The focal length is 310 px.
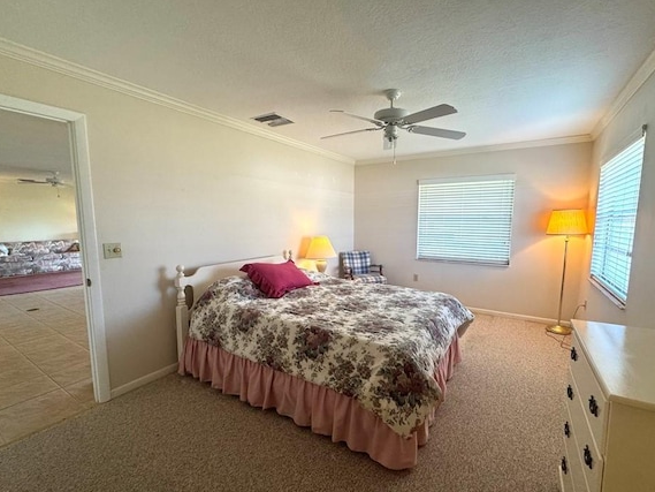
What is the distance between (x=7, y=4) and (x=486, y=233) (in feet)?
15.9

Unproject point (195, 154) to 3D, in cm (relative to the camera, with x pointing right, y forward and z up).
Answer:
(-128, 309, 88)

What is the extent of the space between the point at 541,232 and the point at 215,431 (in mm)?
4293

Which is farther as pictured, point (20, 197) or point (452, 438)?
point (20, 197)

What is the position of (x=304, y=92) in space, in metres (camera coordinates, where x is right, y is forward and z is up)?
(-0.18, 2.59, 1.26)

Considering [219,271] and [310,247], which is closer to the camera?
[219,271]

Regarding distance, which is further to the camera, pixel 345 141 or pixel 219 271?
pixel 345 141

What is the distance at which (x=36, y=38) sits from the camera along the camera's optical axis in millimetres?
1951

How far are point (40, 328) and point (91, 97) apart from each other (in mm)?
3368

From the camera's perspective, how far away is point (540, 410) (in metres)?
2.20

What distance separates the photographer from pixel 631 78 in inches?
85.1

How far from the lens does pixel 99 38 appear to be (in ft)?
6.35

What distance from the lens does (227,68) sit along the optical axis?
7.34 feet

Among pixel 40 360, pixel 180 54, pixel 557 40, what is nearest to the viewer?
pixel 557 40

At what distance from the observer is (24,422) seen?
228cm

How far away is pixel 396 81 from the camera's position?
7.63ft

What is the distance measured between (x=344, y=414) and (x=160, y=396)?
160cm

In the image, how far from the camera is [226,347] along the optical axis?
2556mm

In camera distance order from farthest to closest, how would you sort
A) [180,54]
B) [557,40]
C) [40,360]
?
[40,360], [180,54], [557,40]

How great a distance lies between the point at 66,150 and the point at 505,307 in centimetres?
681

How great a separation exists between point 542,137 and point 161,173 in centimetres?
431

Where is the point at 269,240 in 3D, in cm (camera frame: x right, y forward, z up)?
(-71, 395, 7)

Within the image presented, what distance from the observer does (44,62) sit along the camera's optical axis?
217 cm
